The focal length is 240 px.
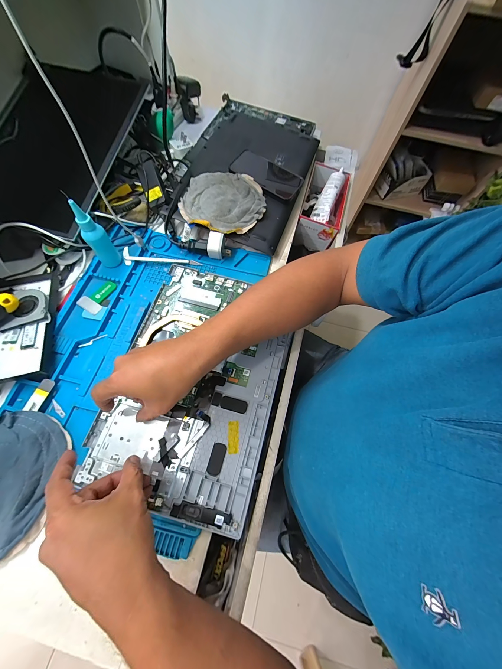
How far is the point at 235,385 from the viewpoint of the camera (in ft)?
1.206

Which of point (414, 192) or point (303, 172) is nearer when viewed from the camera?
point (303, 172)

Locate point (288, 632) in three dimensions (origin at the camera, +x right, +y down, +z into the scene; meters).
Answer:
(0.126, 0.998, 0.803)

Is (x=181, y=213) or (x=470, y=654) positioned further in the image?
(x=181, y=213)

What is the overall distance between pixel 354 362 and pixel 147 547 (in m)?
0.300

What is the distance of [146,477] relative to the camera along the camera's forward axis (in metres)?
0.303

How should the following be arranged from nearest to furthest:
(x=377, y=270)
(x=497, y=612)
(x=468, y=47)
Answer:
(x=497, y=612)
(x=377, y=270)
(x=468, y=47)

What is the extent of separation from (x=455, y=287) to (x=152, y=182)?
1.703 ft

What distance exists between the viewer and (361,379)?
0.283 metres

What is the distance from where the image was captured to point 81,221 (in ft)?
1.206

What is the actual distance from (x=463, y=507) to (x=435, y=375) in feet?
0.307

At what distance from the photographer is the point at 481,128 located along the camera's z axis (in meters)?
0.761

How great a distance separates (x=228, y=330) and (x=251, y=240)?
0.235 meters

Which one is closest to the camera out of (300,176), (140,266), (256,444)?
(256,444)

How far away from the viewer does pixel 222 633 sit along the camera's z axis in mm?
221

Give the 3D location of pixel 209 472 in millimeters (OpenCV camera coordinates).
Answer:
(-56, 185, 322)

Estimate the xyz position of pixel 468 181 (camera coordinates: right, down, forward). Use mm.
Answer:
(835, -587, 920)

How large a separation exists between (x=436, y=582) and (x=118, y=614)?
238 mm

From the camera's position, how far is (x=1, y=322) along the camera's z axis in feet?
1.235

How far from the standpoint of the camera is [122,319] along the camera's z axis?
40.1 cm

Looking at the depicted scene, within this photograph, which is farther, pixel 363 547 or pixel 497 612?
pixel 363 547

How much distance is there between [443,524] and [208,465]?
25.2 centimetres

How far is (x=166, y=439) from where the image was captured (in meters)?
0.334
